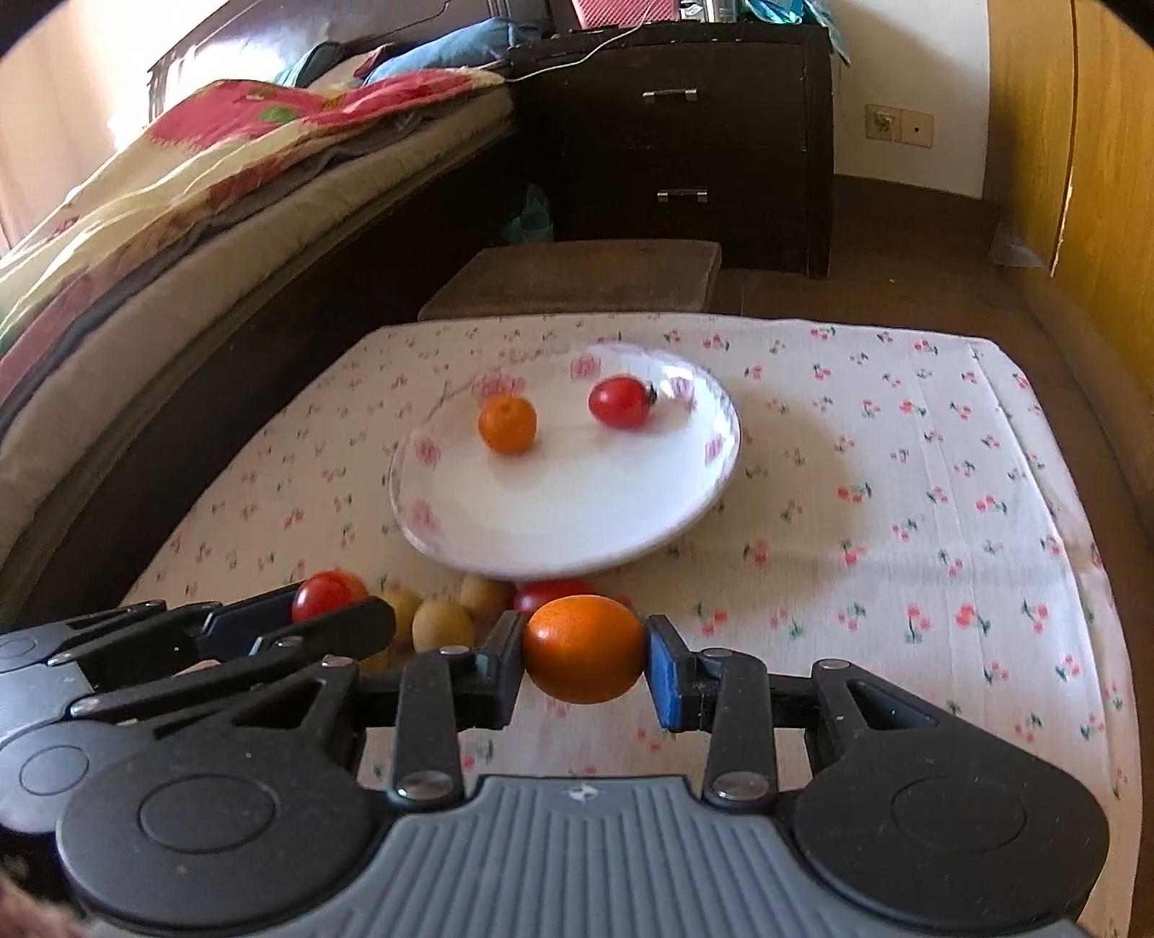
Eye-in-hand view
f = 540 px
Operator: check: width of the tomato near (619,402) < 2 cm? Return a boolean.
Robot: false
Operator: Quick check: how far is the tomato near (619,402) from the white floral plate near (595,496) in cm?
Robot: The distance is about 5.8 cm.
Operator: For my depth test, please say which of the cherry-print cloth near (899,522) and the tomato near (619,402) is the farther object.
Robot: the tomato
